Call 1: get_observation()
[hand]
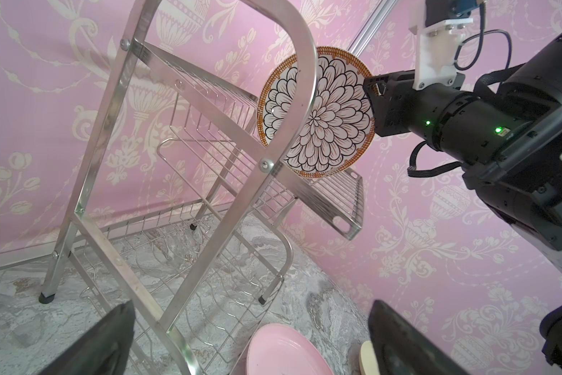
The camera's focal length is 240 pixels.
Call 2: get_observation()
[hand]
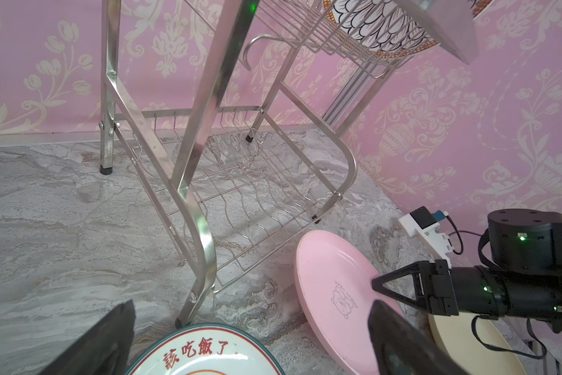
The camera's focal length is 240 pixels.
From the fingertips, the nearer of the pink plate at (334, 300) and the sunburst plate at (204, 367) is the sunburst plate.
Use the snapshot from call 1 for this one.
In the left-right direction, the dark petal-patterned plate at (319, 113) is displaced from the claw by 12.6 cm right.
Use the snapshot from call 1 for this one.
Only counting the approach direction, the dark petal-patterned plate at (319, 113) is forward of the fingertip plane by 36.5 cm.
